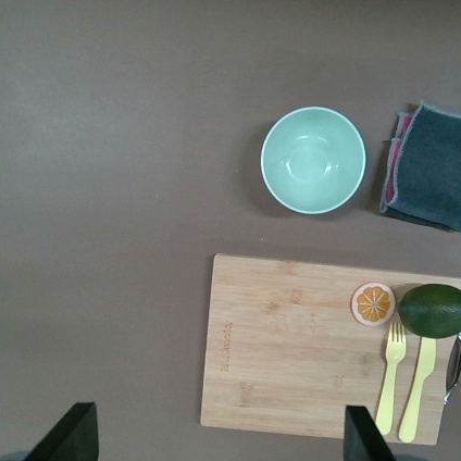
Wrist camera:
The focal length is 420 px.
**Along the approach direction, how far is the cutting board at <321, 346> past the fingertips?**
~38.2 cm

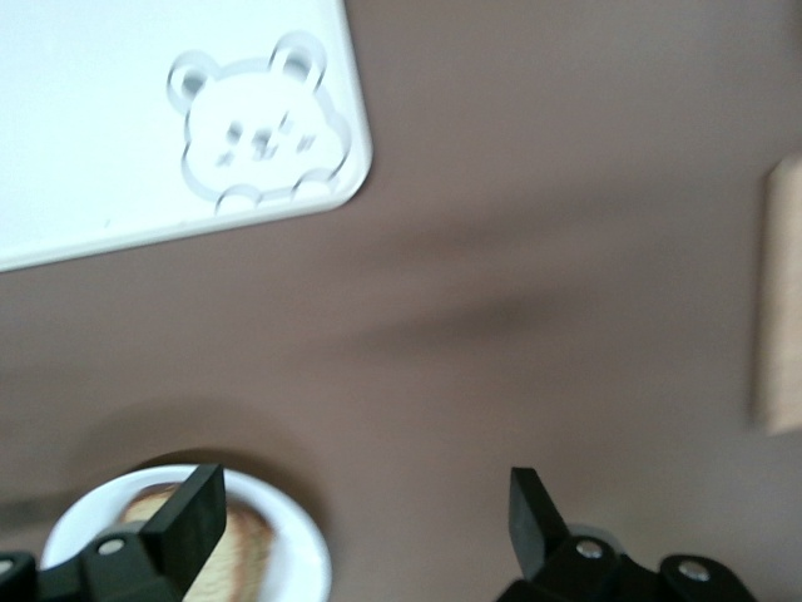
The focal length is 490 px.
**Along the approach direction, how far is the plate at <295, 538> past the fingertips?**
~22.5 cm

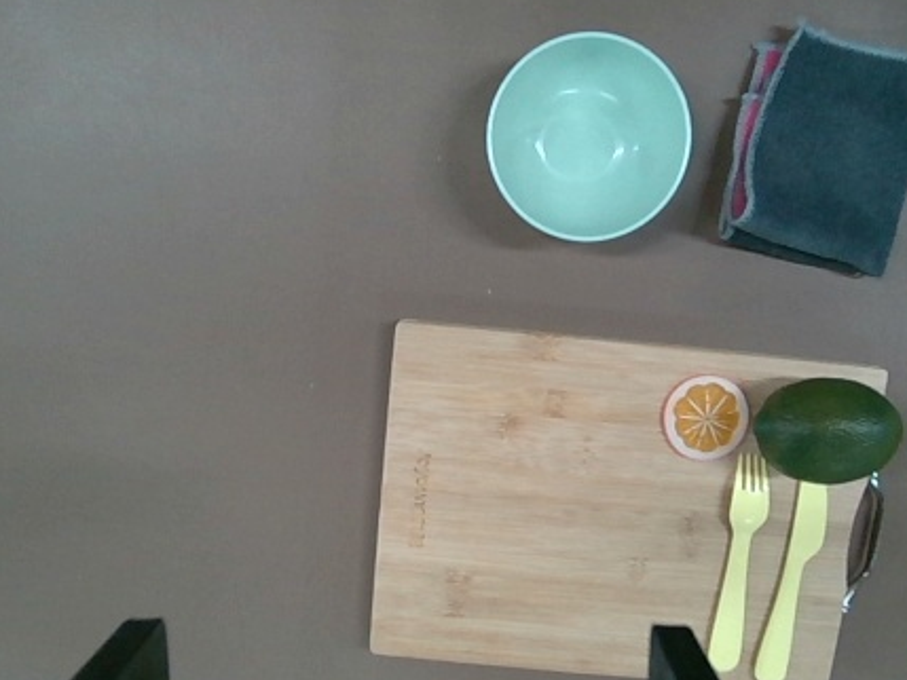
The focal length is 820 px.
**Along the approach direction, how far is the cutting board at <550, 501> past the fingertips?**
~38.3 cm

